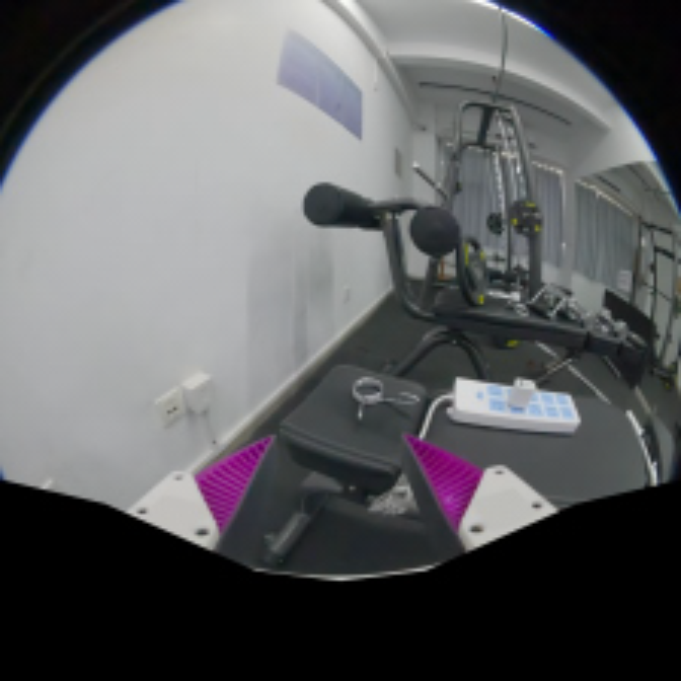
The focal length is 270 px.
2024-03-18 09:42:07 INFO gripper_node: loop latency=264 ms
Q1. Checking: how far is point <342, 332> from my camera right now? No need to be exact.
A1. 1806 mm

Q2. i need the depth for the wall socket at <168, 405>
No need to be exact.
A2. 631 mm

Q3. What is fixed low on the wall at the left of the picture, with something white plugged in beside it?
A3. A wall socket

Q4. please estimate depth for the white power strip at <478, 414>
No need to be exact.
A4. 417 mm

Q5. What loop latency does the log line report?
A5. The log line reports a loop latency of 264 ms.

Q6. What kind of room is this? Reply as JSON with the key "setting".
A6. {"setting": "gym"}

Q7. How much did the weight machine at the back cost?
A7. I can't tell what the machine cost from a photo.

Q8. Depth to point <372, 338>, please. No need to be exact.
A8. 1951 mm

